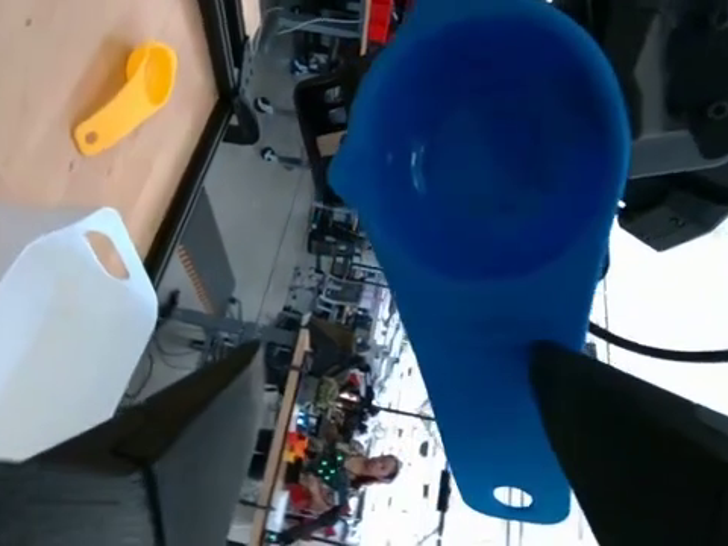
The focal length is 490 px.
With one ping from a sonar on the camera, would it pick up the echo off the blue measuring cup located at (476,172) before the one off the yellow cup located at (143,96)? Yes
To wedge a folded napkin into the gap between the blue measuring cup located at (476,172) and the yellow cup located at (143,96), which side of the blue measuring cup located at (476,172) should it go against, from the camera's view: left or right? Left
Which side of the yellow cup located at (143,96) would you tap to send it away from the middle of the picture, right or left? Right
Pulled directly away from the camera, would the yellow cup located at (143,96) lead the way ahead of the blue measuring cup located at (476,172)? Yes
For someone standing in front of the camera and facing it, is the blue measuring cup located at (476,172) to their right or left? Left
